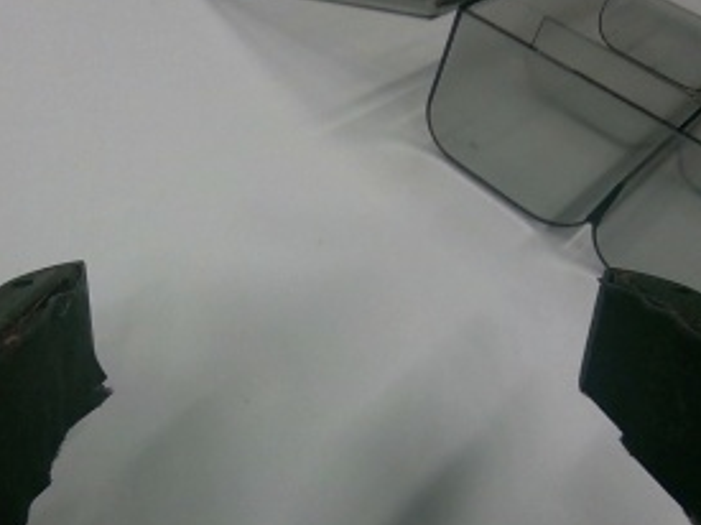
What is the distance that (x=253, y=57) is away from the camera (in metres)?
0.198

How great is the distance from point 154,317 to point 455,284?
0.078 meters

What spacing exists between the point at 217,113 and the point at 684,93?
18.4 cm

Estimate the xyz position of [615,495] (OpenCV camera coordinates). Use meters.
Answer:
(0.056, 0.050, 0.124)

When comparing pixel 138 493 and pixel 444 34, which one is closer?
pixel 138 493

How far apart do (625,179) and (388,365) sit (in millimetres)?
76

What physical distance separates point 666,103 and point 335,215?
0.493ft

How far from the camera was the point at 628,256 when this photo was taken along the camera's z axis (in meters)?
0.158

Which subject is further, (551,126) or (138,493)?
(551,126)

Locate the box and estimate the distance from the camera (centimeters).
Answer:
[641, 121], 13.7 centimeters

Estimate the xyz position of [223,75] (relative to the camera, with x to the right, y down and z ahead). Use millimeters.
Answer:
(-44, -65, 188)

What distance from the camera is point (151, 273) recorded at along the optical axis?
132 mm

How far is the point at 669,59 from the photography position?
24.8cm

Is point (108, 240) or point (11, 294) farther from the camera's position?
point (108, 240)

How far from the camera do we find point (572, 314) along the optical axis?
0.153 meters

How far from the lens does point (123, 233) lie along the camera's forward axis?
138 mm

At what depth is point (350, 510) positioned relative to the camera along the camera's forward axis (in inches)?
4.27

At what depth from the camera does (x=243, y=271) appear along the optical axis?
0.139 m
